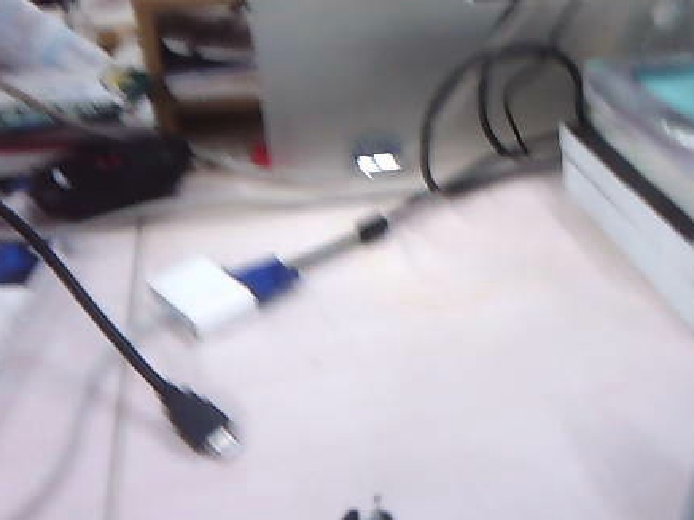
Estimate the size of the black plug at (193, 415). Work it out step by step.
Physical size ≈ 4.4 cm
Endpoints: (168, 390), (231, 453)
Size in the image = √((231 - 168)² + (453 - 390)²) = 89 px
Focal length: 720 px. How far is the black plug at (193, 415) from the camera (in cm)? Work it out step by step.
Depth = focal length · physical size / size in the image = 720 · 4.4 / 89 = 35.6 cm
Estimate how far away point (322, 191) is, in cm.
57.4
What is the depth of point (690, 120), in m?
0.44
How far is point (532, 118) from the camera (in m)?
0.60
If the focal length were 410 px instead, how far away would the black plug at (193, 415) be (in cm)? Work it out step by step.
Depth = focal length · physical size / size in the image = 410 · 4.4 / 89 = 20.3 cm
